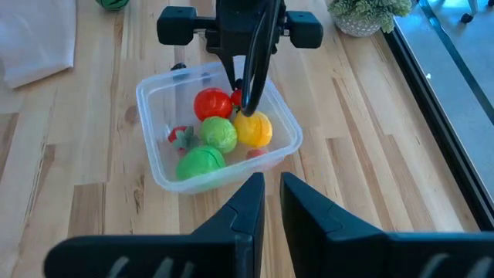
depth at the red fruit located at 211,101: 14in
depth reading for the container located at 168,89: 16in
width (the red fruit located at 211,101): 2in
the red fruit located at 211,101–the container located at 168,89 distance: 4in
